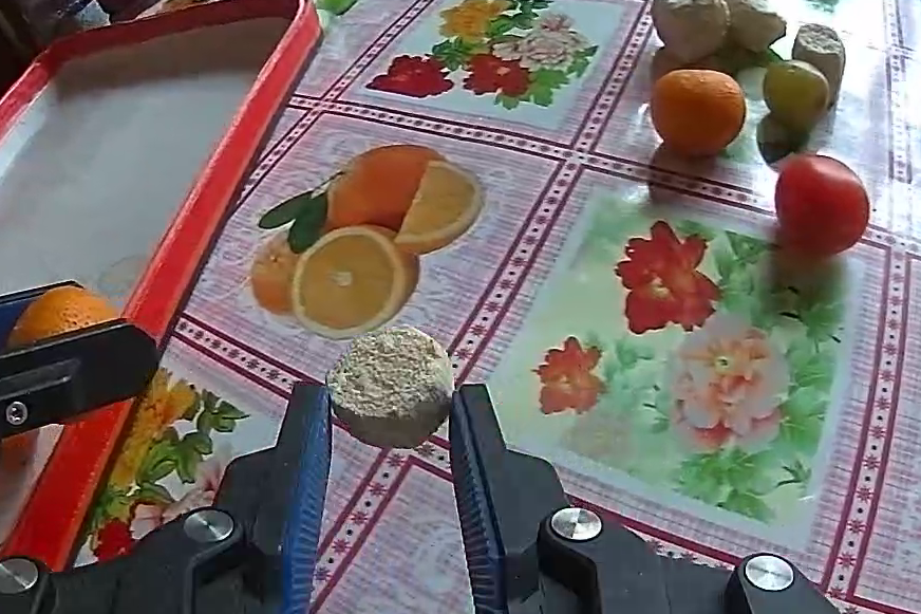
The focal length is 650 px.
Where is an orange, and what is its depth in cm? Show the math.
Location: (353, 281)
Edge pixels: (306, 327), (392, 241)
Span in pixels = sqrt((392 - 306)^2 + (327 - 241)^2) = 122 px
True span: about 4.3 cm
Distance = focal length * true span / span in pixels = 650 * 4.3 / 122 = 22.9 cm
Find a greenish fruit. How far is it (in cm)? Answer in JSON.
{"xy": [799, 95], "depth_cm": 20.2}
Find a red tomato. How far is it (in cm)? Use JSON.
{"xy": [822, 200], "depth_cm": 16.3}
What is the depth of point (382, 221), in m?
0.238
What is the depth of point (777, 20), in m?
0.231
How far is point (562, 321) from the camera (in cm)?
19.0
